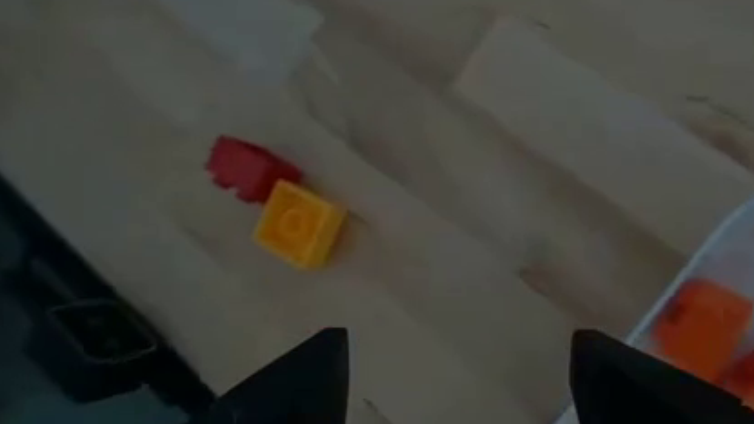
A scanner reads this picture one horizontal line at a time, beginning with the bottom line. Which of the orange block at (700, 328) or the red block at (244, 166) does it reach first?
the orange block
If the arm swaps the places of the orange block at (700, 328) and the red block at (244, 166), which way does the orange block at (700, 328) travel in the image, right or left?
left
In a pixel editor, which arrow, right or left, would you hold to drag a marker placed on the red block at (244, 166) over to the orange block at (700, 328)?
right
